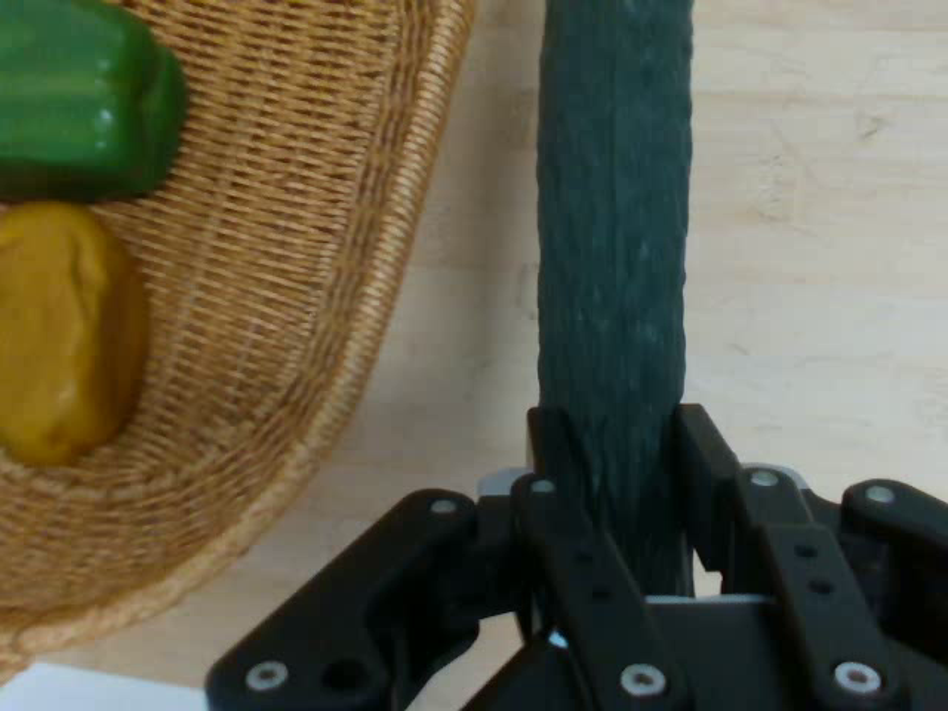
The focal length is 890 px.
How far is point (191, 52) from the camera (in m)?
0.361
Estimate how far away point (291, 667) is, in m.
0.105
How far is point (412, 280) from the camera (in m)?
0.336
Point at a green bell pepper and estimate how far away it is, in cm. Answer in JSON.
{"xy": [94, 95], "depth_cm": 30.4}
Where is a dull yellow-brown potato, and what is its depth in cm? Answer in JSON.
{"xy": [74, 304], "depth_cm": 29.6}
